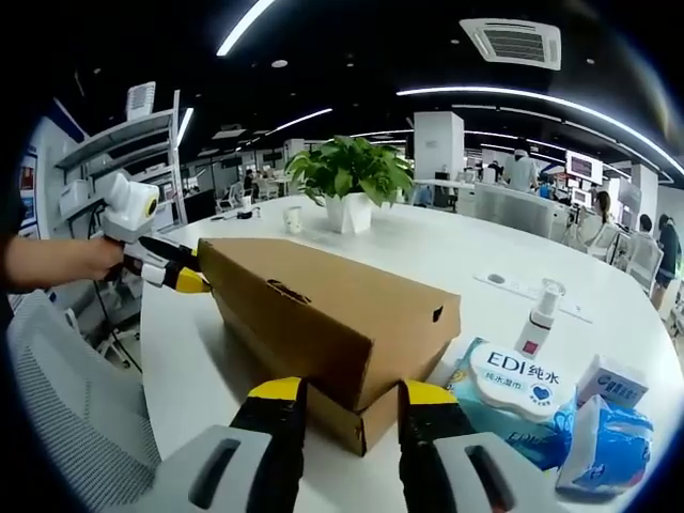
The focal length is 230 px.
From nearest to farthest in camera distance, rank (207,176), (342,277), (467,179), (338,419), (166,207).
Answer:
(338,419), (342,277), (166,207), (467,179), (207,176)

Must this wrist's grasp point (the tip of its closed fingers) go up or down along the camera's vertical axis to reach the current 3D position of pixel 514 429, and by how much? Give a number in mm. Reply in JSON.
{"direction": "down", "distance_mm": 60}

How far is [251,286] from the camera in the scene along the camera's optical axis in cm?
14.8

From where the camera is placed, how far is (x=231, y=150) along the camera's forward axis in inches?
203.81

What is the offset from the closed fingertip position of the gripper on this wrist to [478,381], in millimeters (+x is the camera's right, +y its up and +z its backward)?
(86, -27, -15)

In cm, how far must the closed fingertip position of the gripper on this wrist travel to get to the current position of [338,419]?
4.6

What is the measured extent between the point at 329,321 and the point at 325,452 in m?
0.14

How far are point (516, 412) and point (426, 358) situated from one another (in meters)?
0.09

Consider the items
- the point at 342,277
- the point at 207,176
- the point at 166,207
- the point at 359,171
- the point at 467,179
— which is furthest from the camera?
the point at 207,176

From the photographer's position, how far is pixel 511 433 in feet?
0.35

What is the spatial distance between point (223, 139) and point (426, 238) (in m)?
6.76

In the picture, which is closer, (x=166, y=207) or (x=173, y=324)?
(x=173, y=324)

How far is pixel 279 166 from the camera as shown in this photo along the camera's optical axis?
596.7 centimetres

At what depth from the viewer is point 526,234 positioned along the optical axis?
730mm

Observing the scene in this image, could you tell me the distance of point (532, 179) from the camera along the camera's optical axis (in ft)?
5.82

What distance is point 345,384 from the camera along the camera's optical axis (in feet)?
0.31

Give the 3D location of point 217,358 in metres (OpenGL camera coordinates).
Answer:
(-0.180, -0.110, -0.246)

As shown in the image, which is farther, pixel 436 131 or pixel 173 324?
pixel 436 131

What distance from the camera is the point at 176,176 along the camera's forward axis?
4.424 ft

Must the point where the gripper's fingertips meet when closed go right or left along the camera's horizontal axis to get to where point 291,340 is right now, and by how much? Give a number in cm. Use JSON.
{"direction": "left", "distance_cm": 4.5}

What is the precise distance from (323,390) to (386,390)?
0.106 ft

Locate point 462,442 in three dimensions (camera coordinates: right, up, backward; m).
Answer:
(0.036, -0.056, -0.053)

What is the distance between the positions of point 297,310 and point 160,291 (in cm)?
53.5

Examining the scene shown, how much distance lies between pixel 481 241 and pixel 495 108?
17.140 feet

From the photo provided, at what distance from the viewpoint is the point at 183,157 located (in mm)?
4341

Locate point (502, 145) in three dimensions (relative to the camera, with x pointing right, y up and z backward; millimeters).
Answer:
(4103, 3559, -4425)

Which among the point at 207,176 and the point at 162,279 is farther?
the point at 207,176
